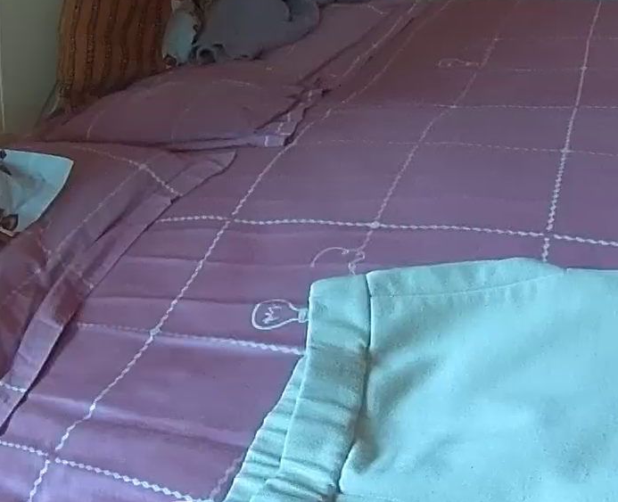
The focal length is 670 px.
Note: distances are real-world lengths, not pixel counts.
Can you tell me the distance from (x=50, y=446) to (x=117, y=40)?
731 mm

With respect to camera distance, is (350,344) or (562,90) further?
(562,90)

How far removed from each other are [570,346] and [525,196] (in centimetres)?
20.0

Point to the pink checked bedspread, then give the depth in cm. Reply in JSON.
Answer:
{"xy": [605, 135], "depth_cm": 63.7}

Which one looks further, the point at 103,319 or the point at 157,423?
the point at 103,319

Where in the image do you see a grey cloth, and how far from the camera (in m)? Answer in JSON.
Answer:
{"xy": [267, 11], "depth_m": 1.150}

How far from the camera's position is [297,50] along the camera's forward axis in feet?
3.555

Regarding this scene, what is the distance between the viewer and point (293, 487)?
1.178 feet

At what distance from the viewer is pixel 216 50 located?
3.625ft

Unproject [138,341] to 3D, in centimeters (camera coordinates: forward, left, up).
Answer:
(55.6, 14.7, -7.3)

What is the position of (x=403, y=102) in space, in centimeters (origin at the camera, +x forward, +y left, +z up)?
(83.7, -11.5, 19.2)

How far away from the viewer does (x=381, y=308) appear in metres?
0.453

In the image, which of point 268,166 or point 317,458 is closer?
point 317,458

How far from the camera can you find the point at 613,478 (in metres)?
0.310

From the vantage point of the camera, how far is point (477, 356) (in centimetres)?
41.3

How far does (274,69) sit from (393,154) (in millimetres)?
411

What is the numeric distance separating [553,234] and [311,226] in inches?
8.57

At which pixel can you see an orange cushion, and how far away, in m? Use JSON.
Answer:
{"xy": [115, 11], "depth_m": 1.006}

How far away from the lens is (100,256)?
2.199 feet

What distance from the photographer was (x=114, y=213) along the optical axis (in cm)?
70.2
